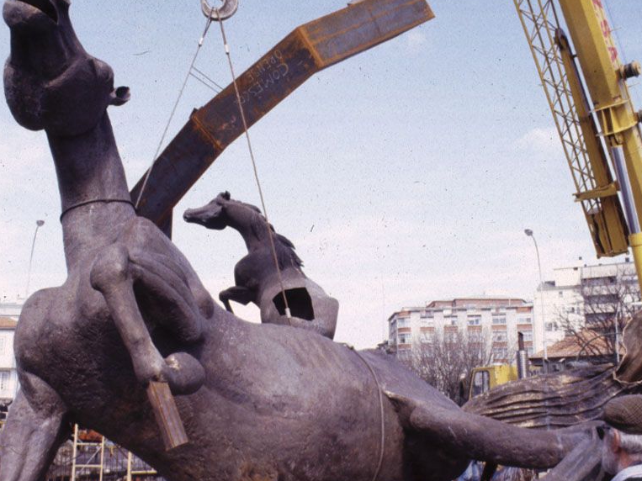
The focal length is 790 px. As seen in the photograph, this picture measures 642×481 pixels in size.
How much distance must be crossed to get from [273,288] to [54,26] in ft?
7.01

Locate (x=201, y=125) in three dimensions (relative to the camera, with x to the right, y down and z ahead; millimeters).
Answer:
(-811, -780, 5339)

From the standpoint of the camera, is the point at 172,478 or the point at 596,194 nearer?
the point at 172,478

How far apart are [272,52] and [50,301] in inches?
100

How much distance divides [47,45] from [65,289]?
3.43 ft

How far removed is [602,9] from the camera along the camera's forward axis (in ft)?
39.7

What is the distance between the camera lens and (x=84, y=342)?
324cm

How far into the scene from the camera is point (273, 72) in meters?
5.28

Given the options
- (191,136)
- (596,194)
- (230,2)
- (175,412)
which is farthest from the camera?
(596,194)

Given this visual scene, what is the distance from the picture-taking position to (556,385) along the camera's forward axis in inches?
187

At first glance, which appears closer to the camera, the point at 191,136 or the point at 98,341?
the point at 98,341

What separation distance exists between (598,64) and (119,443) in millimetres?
10298

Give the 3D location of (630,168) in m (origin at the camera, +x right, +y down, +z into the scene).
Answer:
(4.62, -1.08, 12.00)

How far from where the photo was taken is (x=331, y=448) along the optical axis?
149 inches

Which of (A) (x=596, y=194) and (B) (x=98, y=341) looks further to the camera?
(A) (x=596, y=194)

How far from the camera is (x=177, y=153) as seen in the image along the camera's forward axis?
537 cm

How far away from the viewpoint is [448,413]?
414cm

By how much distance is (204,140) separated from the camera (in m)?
5.36

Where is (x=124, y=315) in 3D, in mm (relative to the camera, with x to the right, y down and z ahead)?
(-741, 285, 2966)

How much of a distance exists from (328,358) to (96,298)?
133cm

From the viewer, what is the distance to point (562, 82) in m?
12.9

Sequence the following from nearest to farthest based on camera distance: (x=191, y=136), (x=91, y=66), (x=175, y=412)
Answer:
(x=175, y=412) < (x=91, y=66) < (x=191, y=136)

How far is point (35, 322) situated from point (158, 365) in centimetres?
78
